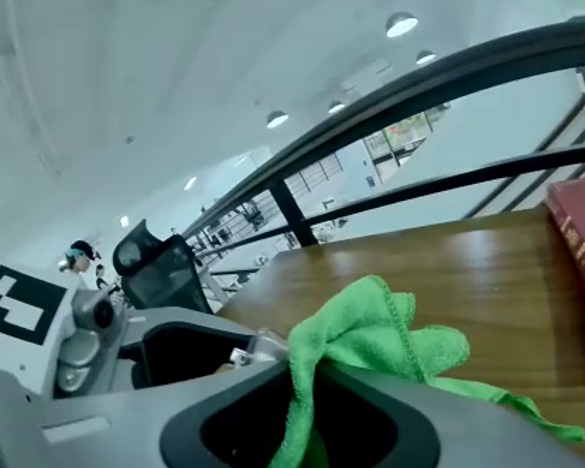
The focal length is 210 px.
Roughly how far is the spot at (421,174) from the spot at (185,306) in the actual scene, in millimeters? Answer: approx. 2031mm
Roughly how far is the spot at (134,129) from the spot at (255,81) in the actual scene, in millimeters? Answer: approx. 2621mm
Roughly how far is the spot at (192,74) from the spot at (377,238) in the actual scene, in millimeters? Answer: approx. 4376mm
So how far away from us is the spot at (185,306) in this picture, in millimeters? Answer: approx. 877mm
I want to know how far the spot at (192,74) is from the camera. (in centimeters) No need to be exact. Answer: approx. 315cm
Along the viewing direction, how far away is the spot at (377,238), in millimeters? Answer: approx. 449mm
